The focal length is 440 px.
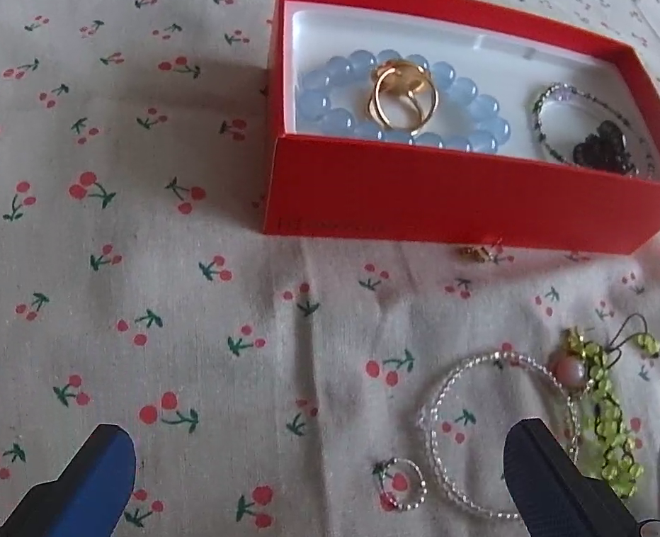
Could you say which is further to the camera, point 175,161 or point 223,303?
point 175,161

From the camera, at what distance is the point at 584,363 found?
0.19m

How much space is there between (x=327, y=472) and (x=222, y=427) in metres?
0.04

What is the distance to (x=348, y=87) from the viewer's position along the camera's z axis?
185 millimetres

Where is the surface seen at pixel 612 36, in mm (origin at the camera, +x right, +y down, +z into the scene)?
(199, -164, 302)

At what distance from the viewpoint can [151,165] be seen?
0.19m

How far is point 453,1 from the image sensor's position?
8.03 inches

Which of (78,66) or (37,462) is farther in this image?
(78,66)

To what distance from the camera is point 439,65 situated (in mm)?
197

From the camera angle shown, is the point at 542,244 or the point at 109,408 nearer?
the point at 109,408

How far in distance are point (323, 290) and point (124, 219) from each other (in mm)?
78

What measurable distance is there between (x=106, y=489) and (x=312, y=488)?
8.1 centimetres

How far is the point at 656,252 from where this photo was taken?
0.746 ft

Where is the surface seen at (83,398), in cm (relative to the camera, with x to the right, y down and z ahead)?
(-8.0, 4.2, 15.3)

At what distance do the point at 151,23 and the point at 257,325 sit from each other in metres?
0.17

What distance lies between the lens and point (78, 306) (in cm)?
16.4

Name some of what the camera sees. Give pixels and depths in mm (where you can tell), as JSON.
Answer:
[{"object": "red box", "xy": [464, 204], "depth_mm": 185}, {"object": "blue bead bracelet", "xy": [485, 112]}, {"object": "small ring", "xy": [399, 484]}, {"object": "black charm", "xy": [602, 144], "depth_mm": 198}, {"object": "green bead charm", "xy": [605, 416], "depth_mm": 183}, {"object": "clear bead bracelet", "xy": [435, 403]}]

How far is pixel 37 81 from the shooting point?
0.665 feet
